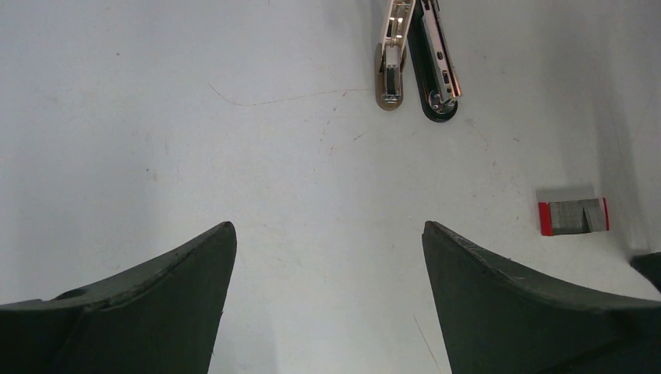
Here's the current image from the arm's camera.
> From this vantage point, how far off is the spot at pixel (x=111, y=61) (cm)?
It's roughly 33.1 centimetres from the lens.
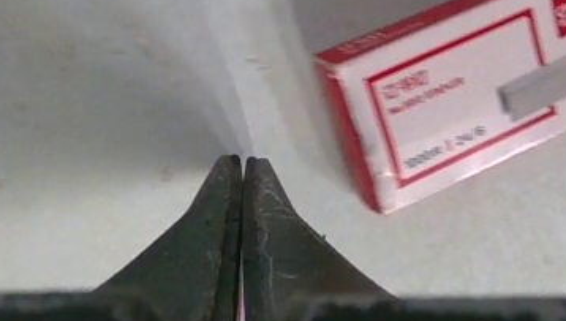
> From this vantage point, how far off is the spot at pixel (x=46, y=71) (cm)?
It's roughly 13.9 centimetres from the lens.
